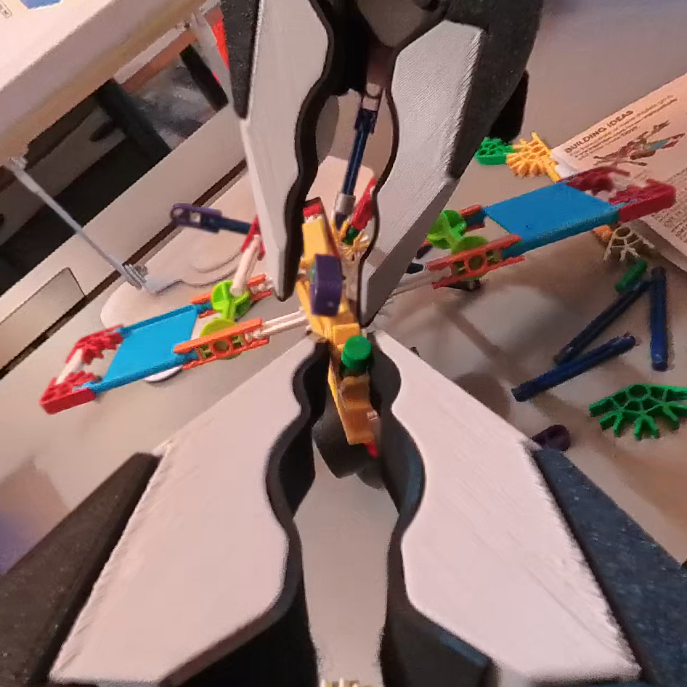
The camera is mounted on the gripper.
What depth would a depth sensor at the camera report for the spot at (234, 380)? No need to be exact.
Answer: about 368 millimeters
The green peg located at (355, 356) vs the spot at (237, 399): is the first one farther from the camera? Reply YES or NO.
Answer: YES
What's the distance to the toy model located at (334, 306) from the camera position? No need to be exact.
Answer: about 181 millimeters
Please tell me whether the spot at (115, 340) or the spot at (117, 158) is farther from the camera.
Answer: the spot at (117, 158)
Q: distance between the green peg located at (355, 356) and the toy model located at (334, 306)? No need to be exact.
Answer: about 49 millimeters
